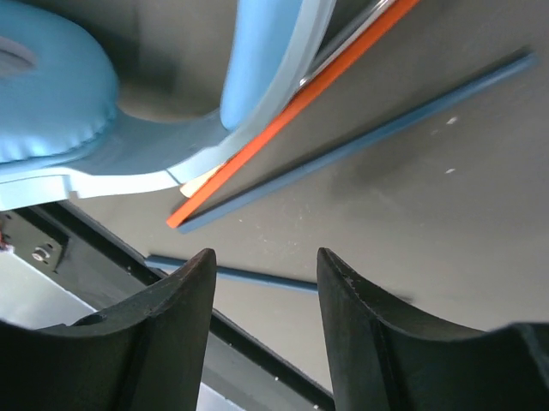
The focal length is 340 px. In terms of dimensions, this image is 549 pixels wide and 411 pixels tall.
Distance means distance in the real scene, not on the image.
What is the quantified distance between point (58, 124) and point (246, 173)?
82 millimetres

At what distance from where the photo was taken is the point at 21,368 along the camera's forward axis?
0.122ft

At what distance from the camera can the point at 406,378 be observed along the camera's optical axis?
0.06m

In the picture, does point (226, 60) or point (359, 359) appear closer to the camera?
point (359, 359)

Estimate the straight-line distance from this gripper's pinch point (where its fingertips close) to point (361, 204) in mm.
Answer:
50

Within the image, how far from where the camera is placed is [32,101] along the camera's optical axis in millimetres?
110

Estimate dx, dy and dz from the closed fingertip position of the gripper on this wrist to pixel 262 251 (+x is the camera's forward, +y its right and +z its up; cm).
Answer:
(5.7, -0.4, -0.6)

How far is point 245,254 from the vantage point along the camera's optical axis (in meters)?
0.21

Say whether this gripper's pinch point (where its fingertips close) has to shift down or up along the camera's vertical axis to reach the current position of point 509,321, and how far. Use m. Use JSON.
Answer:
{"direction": "down", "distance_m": 0.038}

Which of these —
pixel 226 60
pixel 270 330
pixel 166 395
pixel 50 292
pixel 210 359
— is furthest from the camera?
pixel 50 292

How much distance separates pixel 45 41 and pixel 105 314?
4.33 inches

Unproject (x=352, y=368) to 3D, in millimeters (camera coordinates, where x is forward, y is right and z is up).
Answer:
(87, 20, -42)

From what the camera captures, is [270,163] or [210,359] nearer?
[270,163]

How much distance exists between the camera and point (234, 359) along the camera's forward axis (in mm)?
328

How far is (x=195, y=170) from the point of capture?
11.8 centimetres

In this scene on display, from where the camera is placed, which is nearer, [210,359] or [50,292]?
[210,359]

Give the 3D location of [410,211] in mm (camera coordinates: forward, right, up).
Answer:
(149, 60, -1)

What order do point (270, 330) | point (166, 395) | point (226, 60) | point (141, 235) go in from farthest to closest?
point (270, 330), point (141, 235), point (226, 60), point (166, 395)

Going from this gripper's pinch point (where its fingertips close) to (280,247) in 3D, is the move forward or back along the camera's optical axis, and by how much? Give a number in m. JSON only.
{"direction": "forward", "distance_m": 0.049}

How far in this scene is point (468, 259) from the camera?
155 millimetres

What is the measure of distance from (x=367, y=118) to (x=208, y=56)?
68mm

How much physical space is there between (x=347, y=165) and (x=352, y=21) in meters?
0.06

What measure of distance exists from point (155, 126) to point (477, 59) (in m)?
0.12

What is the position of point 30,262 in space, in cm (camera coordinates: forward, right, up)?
(34.2, -25.1, -5.6)

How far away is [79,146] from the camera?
0.389ft

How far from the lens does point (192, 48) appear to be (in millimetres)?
135

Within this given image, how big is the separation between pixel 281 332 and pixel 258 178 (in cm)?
14.9
